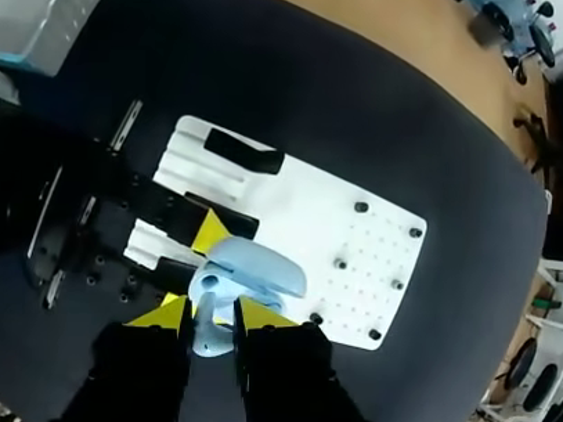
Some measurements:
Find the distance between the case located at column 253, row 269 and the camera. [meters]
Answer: The depth is 0.126 meters.
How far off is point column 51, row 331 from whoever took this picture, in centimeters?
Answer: I'd estimate 22.6 centimeters.
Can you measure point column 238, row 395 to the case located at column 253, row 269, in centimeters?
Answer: 23.5 centimeters or so.
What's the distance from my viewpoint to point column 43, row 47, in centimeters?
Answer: Depth: 18.0 centimeters.
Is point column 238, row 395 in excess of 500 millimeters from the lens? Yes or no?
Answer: No
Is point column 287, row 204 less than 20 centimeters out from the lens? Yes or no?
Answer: No
